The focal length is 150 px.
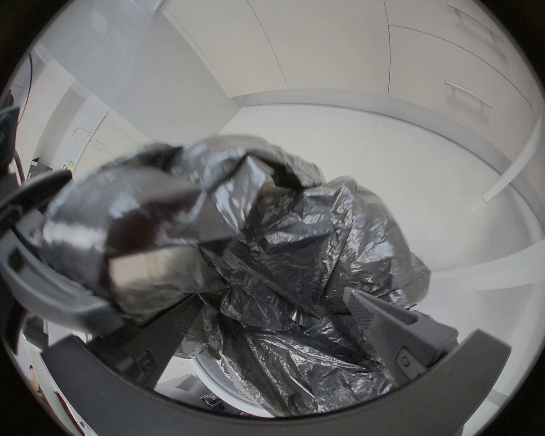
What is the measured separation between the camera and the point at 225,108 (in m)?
0.711

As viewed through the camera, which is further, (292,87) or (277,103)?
(277,103)

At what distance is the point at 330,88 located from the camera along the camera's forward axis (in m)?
0.405

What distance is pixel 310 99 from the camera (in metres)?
0.524

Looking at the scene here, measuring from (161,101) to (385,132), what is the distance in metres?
0.919

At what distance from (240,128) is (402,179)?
729 mm

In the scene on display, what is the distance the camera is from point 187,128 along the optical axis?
2.017 ft

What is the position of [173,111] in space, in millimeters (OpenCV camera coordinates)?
(-470, -509, 522)

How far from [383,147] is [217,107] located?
2.702 ft

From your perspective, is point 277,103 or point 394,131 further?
point 277,103

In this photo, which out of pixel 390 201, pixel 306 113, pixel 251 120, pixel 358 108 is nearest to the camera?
pixel 390 201

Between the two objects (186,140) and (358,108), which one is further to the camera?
(186,140)

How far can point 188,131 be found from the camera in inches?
24.80

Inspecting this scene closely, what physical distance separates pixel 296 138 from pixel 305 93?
239 mm

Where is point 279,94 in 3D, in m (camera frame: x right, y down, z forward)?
(0.032, -0.591, 0.577)

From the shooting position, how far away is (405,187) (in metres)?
0.301

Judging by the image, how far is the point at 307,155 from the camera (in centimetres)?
45.6

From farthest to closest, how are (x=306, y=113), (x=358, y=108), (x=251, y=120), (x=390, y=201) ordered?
1. (x=251, y=120)
2. (x=306, y=113)
3. (x=358, y=108)
4. (x=390, y=201)

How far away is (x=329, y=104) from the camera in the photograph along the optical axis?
49.8cm

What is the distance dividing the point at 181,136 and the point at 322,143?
26.39 inches

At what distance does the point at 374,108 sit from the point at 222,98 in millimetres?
759

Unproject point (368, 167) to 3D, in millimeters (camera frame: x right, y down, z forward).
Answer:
(273, -144, 361)

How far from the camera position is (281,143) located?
0.529 meters
